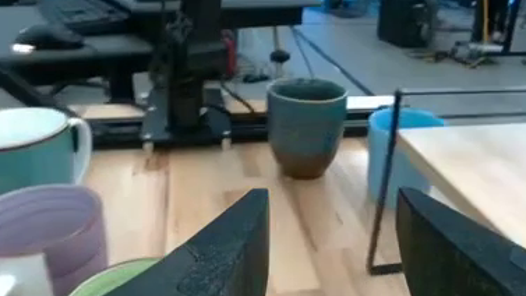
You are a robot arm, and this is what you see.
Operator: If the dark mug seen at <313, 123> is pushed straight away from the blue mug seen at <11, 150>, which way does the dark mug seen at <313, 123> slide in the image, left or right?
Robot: Right.
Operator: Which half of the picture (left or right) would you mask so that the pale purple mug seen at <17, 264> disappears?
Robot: Left.
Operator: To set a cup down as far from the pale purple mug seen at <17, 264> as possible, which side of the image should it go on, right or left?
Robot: Right.
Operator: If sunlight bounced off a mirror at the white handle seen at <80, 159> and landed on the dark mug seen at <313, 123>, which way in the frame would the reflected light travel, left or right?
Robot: Right.
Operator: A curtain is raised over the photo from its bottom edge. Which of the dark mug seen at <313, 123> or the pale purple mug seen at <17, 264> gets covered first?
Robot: The pale purple mug.
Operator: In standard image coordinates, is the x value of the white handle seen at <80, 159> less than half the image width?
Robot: Yes.
